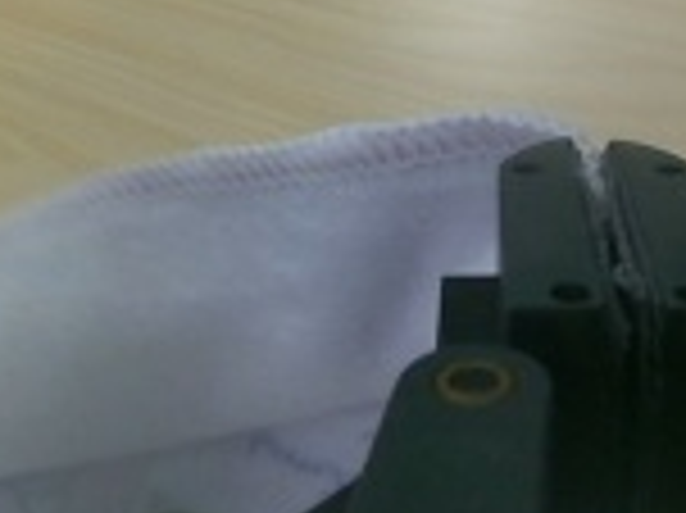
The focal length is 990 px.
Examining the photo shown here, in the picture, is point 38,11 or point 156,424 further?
point 38,11

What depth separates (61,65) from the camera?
0.392 metres

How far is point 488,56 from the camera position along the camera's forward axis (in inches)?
12.81

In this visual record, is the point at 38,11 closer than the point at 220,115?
No

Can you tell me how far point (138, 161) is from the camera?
33.9 centimetres

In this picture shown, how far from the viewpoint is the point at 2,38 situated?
0.419 meters

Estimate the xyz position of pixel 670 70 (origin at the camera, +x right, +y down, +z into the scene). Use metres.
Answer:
(0.102, -0.058, 0.295)

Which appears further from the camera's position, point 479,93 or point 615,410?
point 479,93

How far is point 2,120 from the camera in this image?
378 millimetres

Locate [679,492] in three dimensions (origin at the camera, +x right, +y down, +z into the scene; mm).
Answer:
(27, 19, 78)

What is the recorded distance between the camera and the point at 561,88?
0.304 meters

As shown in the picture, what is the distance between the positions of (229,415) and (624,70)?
16.6 cm

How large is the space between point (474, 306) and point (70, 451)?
164mm

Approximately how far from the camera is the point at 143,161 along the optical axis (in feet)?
1.109

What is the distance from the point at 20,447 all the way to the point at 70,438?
0.011 meters

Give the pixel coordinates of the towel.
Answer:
(106,279)

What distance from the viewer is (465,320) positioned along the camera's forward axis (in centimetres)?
8.6
